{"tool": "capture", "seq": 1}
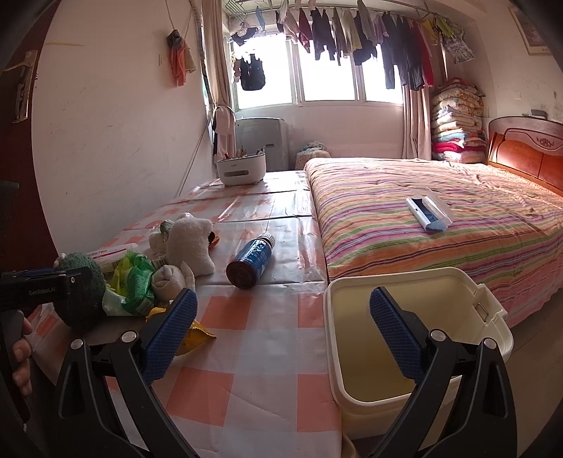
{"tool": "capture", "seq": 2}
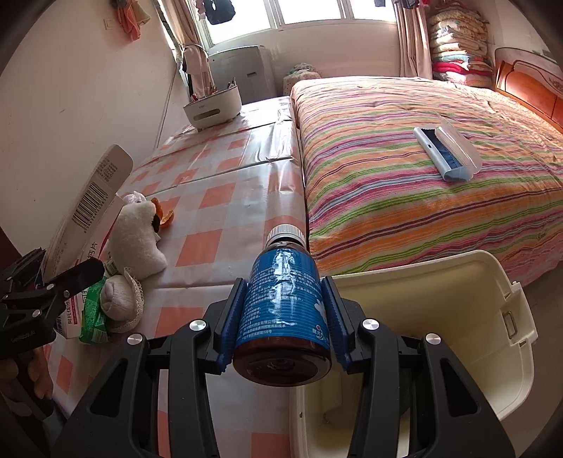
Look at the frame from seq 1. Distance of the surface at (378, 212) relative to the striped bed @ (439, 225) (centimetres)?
15.6 cm
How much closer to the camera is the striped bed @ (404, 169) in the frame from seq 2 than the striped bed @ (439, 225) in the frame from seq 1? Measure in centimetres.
7.1 cm
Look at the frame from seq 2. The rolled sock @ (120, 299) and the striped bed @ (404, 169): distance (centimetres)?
39.7 cm
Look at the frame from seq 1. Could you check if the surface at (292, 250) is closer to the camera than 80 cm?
Yes
